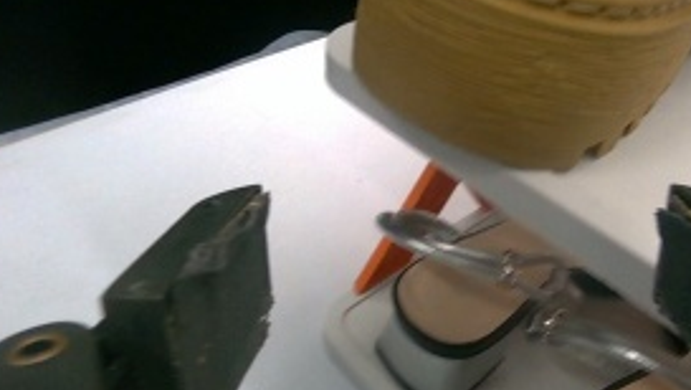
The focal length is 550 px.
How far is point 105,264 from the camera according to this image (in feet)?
1.108

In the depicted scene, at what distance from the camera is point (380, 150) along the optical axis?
0.423 metres

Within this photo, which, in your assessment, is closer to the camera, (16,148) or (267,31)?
(16,148)

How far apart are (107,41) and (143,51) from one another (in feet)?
0.258

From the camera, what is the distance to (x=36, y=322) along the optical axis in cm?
30.8

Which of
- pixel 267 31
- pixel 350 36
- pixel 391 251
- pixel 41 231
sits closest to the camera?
pixel 350 36

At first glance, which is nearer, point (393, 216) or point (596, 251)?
point (596, 251)

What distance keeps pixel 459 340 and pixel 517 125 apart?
0.421ft

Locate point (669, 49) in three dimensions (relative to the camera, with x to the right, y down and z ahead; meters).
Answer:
(0.082, -0.037, 0.130)

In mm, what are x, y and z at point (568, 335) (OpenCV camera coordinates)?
(90, 57, 214)

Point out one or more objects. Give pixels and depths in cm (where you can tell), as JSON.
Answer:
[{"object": "clear curved bar", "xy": [540, 289]}, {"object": "orange strut", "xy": [431, 191], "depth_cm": 29.1}]

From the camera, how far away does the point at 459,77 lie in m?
0.128

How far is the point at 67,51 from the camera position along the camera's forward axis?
1.109 metres

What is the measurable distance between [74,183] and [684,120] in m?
0.365

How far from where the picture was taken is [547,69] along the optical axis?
4.68 inches

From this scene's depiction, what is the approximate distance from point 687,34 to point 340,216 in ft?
0.847

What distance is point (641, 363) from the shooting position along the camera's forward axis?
0.181m

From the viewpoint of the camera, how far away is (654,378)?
0.218 meters
